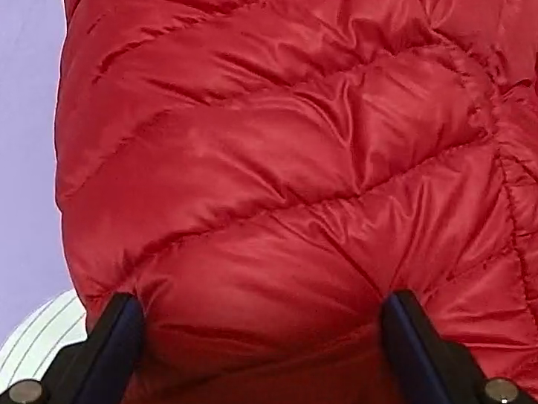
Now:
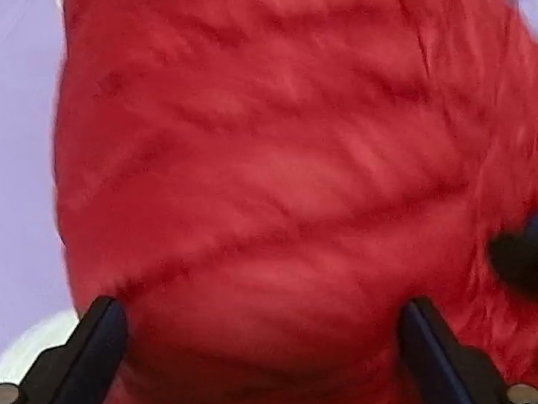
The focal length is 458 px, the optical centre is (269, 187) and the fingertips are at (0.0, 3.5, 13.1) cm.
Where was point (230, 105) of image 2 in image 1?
[221, 78]
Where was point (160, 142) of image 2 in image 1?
[154, 117]
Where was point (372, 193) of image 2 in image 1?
[367, 160]
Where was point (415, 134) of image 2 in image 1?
[412, 94]
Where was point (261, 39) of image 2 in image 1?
[252, 9]
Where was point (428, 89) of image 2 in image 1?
[426, 44]
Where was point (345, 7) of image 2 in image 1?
out of view
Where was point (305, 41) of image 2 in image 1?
[296, 9]
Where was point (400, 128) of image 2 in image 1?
[397, 89]
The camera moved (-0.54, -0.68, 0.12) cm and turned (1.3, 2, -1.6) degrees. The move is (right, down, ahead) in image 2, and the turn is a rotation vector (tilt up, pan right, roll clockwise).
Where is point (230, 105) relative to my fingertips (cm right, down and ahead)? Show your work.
Same point in image 1: (221, 78)
Lens distortion: small
With the camera's turn undone = (221, 78) rotated by (-1.3, -2, 1.6) degrees = (208, 87)
Shift in x = 208 - 230 = -22 px
Pixels from centre = 208 - 269 = -61 px
Depth = (focal length × move right - pixels from centre × move ahead) / shift = (458 × (-0.54) - (-61) × 0.12) / (-22) = (-247.32 - (-7.32)) / (-22) = -240 / (-22) = 10.9 cm
Right of the camera = (x - centre x) × depth / focal length = (230 - 269) × 10.9 / 458 = -0.9 cm
Down from the camera = (y - centre y) × depth / focal length = (105 - 187) × 10.9 / 458 = -2.0 cm
From the fingertips = (right, down, depth) - fingertips = (-0.9, -2.0, 10.9) - (0.0, 3.5, 13.1) = (-0.9, -5.5, -2.2) cm
Between the fingers? no
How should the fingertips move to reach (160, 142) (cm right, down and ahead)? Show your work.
Same point in image 1: (154, 117)
Lens distortion: too large to triangulate
Estimated depth ≈ 11.6 cm
Right of the camera = (x - centre x) × depth / focal length = (160 - 269) × 11.6 / 458 = -2.8 cm
Down from the camera = (y - centre y) × depth / focal length = (142 - 187) × 11.6 / 458 = -1.1 cm
From the fingertips = (right, down, depth) - fingertips = (-2.8, -1.1, 11.6) - (0.0, 3.5, 13.1) = (-2.8, -4.6, -1.5) cm
Between the fingers? no
